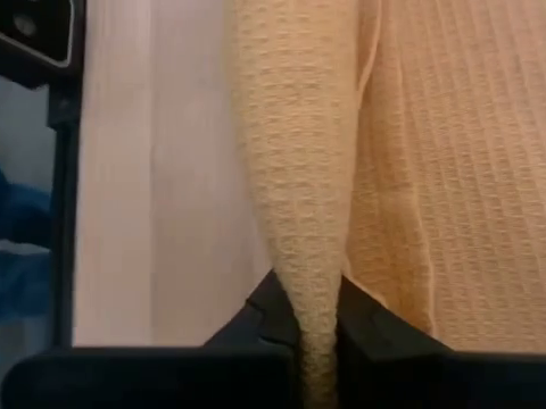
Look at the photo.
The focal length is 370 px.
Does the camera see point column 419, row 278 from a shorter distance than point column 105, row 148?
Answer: yes
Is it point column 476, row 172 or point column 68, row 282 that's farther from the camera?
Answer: Of point column 476, row 172 and point column 68, row 282, the one sitting further away is point column 68, row 282.
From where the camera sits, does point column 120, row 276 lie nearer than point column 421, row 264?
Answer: no
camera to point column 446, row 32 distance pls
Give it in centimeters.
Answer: From the lens, point column 446, row 32 is about 12 centimetres away.
